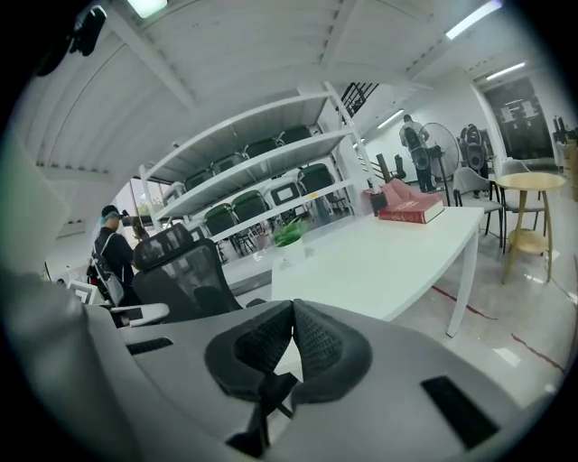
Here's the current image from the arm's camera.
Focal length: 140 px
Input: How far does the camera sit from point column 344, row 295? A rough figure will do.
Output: 29cm.
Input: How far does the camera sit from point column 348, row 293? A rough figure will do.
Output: 29cm.
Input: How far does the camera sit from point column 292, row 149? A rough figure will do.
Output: 102cm.
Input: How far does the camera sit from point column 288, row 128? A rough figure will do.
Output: 110cm.
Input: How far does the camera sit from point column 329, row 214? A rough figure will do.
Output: 450cm.
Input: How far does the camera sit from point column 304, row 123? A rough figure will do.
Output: 143cm.
